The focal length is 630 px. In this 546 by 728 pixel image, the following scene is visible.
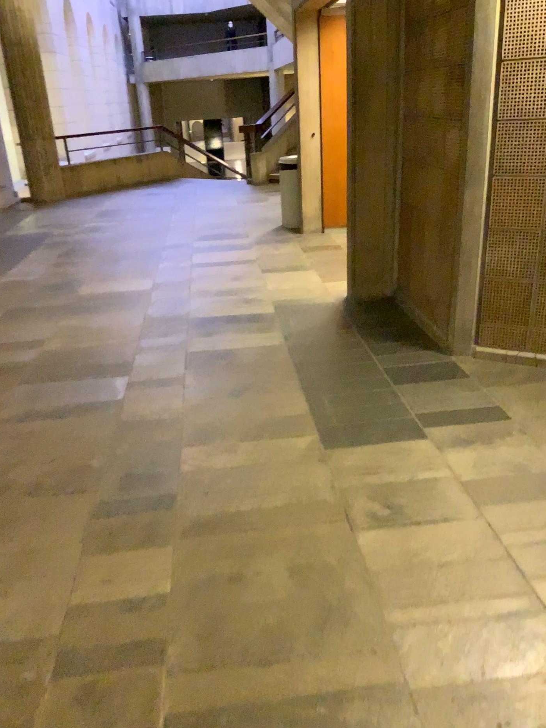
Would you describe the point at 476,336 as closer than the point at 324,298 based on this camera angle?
Yes

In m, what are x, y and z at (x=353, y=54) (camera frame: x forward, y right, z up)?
(3.97, 0.51, 1.97)

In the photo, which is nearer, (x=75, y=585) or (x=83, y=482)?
(x=75, y=585)

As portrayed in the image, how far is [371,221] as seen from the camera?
13.9ft

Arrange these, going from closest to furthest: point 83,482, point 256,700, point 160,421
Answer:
point 256,700
point 83,482
point 160,421

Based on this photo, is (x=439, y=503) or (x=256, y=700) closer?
(x=256, y=700)

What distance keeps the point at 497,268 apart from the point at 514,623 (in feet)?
6.42

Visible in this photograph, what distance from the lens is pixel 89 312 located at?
4.47m

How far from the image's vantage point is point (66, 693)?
1.58 meters

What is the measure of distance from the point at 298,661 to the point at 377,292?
3.14m

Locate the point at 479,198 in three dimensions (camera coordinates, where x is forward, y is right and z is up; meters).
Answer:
(3.03, 1.00, 0.80)

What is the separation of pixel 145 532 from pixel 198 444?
1.95 ft

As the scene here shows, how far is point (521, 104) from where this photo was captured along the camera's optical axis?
2840 mm

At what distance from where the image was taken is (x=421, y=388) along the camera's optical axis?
3.10 m

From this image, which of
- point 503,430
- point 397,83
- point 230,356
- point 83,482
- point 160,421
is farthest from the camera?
point 397,83

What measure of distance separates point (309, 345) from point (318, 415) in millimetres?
895

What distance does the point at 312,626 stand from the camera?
1.75 m

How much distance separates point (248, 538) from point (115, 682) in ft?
2.10

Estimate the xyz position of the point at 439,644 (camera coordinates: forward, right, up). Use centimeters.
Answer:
(166, 44, -74)

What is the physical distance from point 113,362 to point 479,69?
94.6 inches

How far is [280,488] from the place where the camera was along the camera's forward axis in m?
2.37

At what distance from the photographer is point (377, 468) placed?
2.47 meters

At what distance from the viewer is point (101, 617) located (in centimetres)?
181
